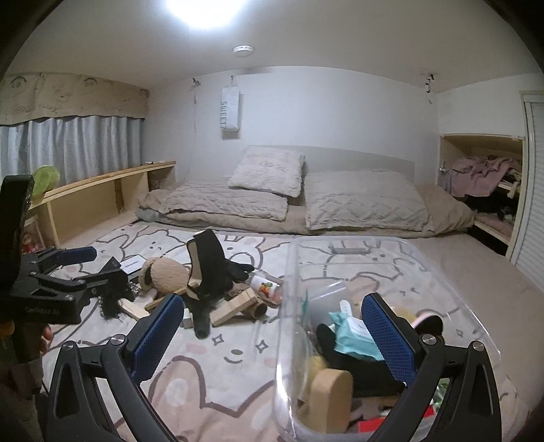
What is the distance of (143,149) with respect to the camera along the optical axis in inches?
52.53

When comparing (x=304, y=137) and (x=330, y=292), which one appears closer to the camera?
(x=330, y=292)

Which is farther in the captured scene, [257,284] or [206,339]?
[257,284]

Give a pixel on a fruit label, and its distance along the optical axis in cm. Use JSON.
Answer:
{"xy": [267, 286], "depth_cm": 51.0}

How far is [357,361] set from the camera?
0.609 feet

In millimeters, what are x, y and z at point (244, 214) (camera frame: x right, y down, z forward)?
(-143, -93, 991)

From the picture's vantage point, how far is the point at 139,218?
1.033 metres

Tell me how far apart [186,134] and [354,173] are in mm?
1153

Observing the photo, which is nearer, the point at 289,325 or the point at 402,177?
the point at 289,325

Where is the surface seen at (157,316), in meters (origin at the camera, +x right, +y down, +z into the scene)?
(-0.054, 0.038, 0.081)

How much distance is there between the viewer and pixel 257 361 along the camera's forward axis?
13.69 inches

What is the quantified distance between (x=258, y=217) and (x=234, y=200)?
0.516 ft

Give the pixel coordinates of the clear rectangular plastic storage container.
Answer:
(340,252)

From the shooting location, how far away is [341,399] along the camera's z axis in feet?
0.493

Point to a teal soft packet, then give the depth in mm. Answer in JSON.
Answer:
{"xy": [354, 337], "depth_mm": 212}

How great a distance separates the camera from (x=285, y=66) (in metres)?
1.036

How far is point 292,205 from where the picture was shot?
112.8 cm

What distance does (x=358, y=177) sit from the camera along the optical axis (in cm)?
107.9

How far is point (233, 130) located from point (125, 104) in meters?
0.846

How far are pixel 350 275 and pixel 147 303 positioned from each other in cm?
61.3
